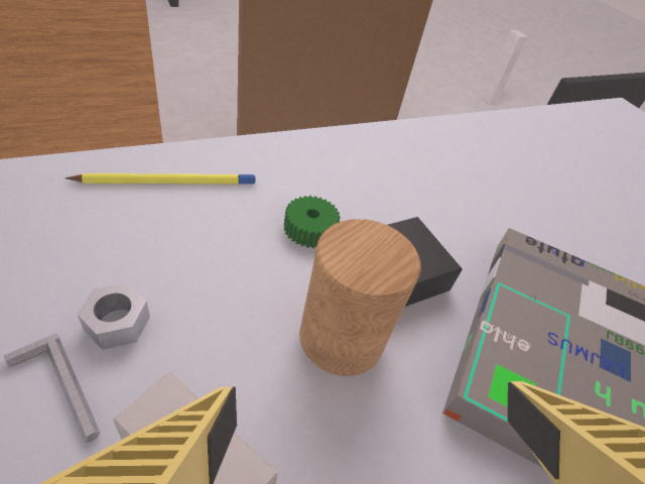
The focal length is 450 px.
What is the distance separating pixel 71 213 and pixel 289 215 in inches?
6.23

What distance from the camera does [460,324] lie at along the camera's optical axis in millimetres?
311

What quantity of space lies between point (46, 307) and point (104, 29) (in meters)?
1.210

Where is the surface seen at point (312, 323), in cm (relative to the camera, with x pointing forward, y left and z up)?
(25.1, 0.5, -4.5)

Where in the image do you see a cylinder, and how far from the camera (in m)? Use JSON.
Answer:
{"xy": [356, 294], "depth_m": 0.214}

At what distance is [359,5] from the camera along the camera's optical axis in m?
1.396

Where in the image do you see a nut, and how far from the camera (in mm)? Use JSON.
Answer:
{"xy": [109, 304], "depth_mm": 271}

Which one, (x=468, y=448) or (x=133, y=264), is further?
(x=133, y=264)

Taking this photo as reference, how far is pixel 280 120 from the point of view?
1588mm

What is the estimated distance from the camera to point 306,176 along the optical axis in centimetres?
39.7

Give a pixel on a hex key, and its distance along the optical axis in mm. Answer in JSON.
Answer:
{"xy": [63, 378], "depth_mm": 238}

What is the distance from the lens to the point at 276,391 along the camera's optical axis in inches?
10.14

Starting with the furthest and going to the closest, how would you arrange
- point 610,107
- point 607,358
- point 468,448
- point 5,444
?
point 610,107 > point 607,358 > point 468,448 > point 5,444

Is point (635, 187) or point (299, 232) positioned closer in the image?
point (299, 232)

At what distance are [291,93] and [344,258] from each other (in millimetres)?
1401

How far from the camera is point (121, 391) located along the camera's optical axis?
24.4 centimetres

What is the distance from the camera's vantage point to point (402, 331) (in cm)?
29.9

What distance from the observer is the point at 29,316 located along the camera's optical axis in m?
0.267

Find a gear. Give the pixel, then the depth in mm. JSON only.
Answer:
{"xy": [308, 220], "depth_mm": 336}

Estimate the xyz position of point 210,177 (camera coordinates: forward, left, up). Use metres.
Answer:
(0.366, 0.091, 0.052)

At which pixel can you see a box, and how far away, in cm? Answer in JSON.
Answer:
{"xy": [550, 339], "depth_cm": 28.4}

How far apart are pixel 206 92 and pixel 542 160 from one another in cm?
192.3

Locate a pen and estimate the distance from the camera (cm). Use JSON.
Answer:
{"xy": [162, 178], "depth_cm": 35.8}
